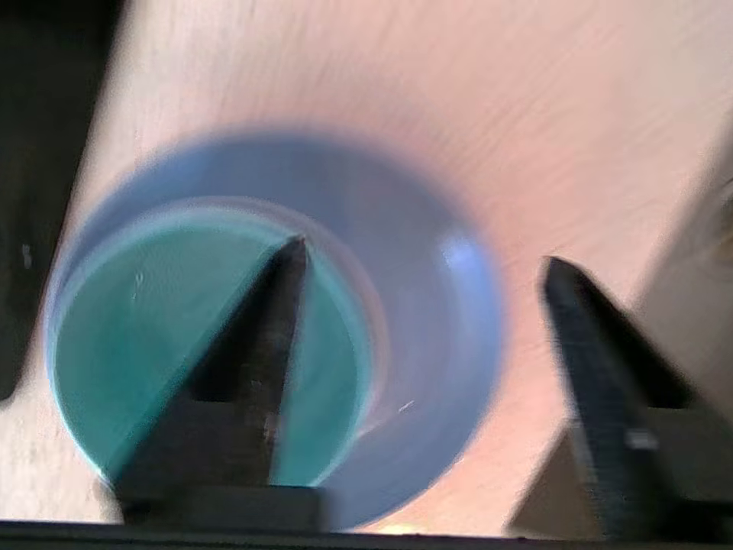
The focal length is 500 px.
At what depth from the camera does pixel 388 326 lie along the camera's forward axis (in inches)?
10.33

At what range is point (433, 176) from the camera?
0.248 meters

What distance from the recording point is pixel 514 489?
304mm

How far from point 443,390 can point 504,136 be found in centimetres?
13.8

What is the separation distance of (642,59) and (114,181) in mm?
269

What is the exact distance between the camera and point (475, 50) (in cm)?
24.1

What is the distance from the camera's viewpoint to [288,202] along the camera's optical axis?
245mm

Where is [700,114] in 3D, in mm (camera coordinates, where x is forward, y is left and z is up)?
(264, -182, 87)

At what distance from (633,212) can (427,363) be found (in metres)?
0.143

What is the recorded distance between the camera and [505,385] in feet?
0.936

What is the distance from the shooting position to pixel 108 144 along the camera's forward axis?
227mm

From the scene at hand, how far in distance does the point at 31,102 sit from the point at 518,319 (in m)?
0.259

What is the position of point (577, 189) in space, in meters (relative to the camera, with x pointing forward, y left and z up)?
(0.266, -0.115, 0.046)

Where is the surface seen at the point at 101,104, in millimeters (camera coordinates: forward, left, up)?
(224, 118, 76)

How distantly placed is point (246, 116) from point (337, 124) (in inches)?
1.67

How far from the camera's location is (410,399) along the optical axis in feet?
0.877

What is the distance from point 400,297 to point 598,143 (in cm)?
13.4

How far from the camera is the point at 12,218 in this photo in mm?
228
